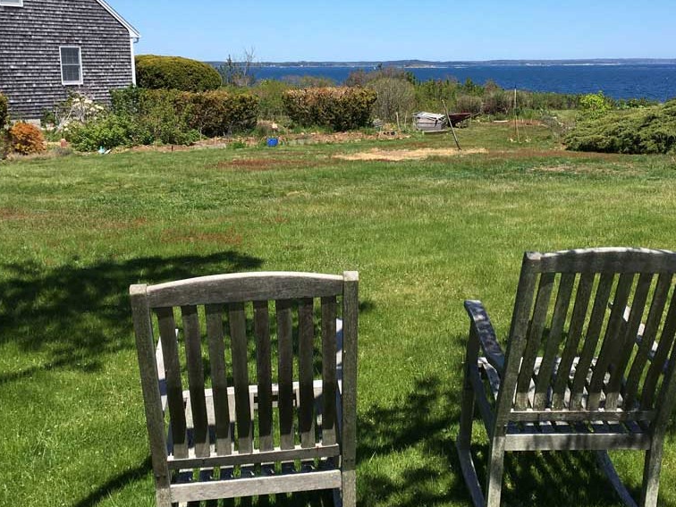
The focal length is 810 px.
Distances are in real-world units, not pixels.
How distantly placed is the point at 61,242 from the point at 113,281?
7.13 feet

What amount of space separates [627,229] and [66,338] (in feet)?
23.4

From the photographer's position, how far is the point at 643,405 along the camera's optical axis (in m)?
3.48

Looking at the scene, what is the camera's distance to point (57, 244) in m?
10.0

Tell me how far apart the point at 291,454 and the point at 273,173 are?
1483 cm

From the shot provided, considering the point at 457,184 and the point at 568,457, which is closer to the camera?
the point at 568,457

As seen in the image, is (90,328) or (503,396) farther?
(90,328)

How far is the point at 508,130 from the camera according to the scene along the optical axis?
32209 millimetres

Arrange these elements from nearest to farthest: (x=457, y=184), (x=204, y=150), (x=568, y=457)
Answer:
(x=568, y=457), (x=457, y=184), (x=204, y=150)

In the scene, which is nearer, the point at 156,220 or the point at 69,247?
the point at 69,247

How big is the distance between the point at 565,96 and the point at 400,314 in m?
41.9

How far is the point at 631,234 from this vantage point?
10067mm

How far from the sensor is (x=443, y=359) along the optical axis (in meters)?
5.94

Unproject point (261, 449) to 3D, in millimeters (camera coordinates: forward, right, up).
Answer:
(3264, -302, -781)

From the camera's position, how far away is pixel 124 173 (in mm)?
18019

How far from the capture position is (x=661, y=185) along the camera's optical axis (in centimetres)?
1458

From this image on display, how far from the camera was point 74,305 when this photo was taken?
750cm

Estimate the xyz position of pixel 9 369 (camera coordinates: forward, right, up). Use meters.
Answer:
(5.98, -2.33, -0.83)

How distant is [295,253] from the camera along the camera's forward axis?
371 inches

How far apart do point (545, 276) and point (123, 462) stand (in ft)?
8.49

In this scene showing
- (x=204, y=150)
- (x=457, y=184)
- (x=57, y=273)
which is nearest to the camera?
(x=57, y=273)

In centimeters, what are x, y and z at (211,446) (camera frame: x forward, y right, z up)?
(328, -50, -77)

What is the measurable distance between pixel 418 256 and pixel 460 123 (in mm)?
26399
